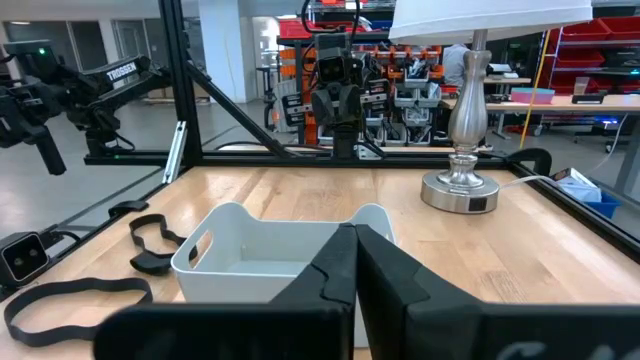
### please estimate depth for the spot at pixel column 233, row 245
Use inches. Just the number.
15.1

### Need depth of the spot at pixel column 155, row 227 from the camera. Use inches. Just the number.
19.2

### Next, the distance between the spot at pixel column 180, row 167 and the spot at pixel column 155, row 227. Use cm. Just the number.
27.0

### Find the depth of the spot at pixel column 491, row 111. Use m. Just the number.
2.133

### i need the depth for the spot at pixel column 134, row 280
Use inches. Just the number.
14.0

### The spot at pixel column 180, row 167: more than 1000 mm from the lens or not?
No.

